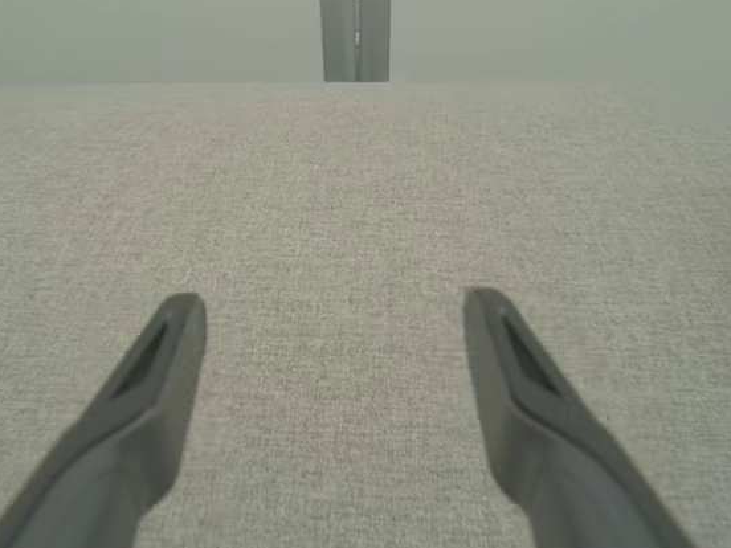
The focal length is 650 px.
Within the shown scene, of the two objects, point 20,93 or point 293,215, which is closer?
point 293,215

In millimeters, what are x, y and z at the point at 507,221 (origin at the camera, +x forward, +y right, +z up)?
(284, 60, 22)

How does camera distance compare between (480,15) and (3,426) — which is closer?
(3,426)

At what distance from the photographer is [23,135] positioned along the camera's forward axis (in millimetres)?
357

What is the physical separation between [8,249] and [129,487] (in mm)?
231

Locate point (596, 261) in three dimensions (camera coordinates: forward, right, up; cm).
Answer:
(26.4, 9.0, 0.5)

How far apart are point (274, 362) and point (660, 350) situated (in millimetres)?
130

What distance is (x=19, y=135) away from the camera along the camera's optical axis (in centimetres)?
35.7

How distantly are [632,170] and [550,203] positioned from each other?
0.180ft

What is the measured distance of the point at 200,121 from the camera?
1.217 feet

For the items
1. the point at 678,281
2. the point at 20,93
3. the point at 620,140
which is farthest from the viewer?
the point at 20,93

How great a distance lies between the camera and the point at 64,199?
0.297 m

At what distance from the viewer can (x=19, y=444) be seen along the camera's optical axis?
7.67 inches

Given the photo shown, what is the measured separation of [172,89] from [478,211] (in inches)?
9.48

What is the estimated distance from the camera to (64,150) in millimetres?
337

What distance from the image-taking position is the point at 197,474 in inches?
7.47

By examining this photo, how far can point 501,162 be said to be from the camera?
32.5 cm

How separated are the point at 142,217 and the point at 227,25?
0.475 m

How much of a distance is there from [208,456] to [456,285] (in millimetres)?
111

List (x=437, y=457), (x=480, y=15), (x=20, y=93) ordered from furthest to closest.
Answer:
1. (x=480, y=15)
2. (x=20, y=93)
3. (x=437, y=457)

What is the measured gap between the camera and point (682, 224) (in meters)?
0.286

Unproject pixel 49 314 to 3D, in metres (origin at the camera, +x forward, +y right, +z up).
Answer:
(0.236, -0.118, -0.015)

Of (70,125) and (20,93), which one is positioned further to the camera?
(20,93)
